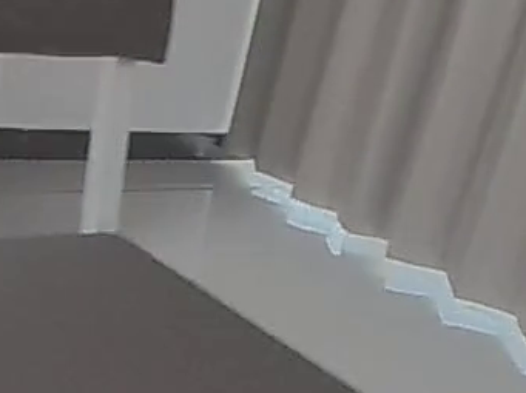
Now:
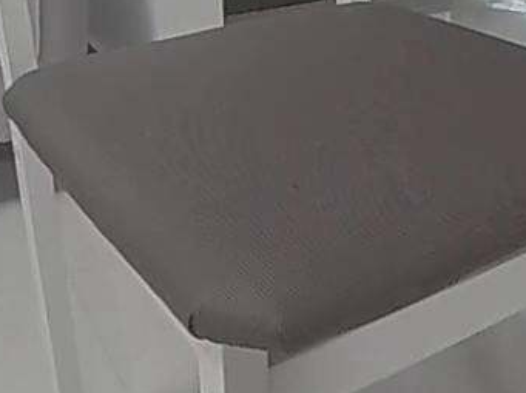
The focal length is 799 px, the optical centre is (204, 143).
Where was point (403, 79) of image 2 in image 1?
[122, 346]
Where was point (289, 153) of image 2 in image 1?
out of view
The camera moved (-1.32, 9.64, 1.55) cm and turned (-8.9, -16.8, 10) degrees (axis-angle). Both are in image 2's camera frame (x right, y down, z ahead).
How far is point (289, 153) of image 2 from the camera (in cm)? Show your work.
In image 1: out of view, so can't triangulate
Depth by eye ≈ 45.3 cm
